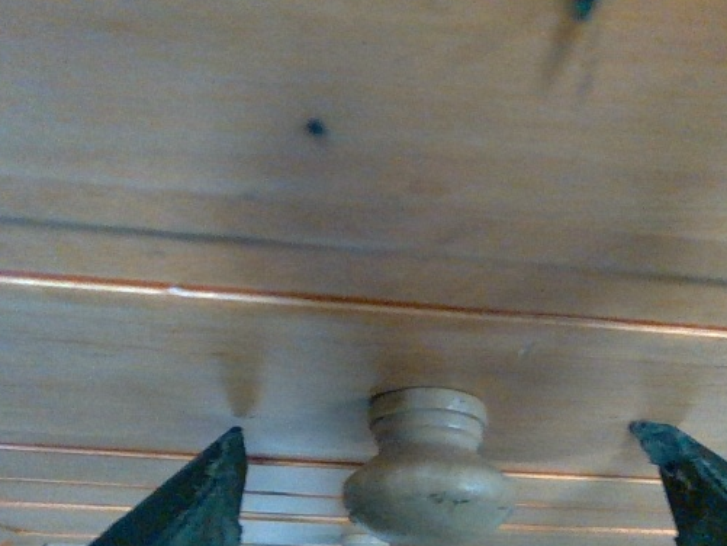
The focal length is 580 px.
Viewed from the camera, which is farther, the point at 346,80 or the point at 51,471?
the point at 51,471

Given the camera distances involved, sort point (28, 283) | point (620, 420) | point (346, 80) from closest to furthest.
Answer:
point (346, 80), point (28, 283), point (620, 420)

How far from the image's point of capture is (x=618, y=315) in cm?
6.5

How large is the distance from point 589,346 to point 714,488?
3.1 cm

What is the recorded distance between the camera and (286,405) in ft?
0.30

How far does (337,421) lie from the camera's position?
9.6cm

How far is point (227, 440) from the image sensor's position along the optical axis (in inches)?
3.46

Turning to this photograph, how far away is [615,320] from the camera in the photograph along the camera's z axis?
0.07 metres

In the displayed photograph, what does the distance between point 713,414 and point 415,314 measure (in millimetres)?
58

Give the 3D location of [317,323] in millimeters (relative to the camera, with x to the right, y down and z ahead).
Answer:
(-5, 6, 68)

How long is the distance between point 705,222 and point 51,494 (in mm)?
161

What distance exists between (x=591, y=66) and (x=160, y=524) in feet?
0.23

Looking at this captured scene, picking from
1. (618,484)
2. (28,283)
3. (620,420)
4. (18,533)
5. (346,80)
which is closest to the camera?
(346,80)

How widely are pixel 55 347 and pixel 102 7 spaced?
4.9 cm

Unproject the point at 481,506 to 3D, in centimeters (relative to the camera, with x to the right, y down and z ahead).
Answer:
(1.6, 3.1, 7.4)

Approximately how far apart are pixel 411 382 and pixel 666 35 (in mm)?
54

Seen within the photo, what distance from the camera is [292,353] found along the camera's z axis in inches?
2.97

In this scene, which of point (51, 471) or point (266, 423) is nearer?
point (266, 423)

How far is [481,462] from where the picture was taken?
0.250 ft

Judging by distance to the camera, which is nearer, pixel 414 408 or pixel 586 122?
pixel 586 122

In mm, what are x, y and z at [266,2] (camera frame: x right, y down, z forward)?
(-6, -18, 39)

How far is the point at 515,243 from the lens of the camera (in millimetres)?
56

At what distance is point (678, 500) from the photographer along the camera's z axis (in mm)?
87
